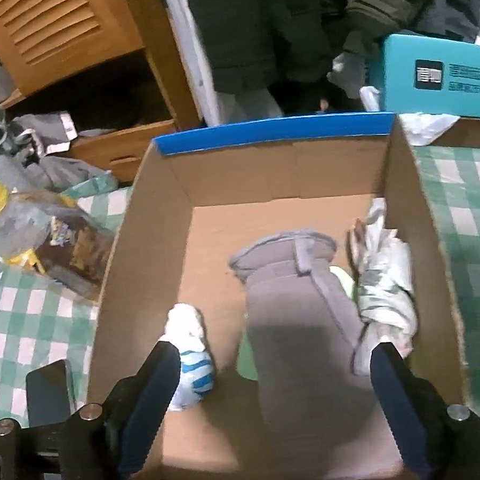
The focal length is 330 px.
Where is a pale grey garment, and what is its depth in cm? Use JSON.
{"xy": [329, 435], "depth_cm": 21.0}
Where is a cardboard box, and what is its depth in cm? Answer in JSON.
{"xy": [422, 74], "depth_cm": 42.2}
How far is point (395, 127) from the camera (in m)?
0.24
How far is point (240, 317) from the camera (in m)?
0.30
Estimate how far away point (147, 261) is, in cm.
27.0
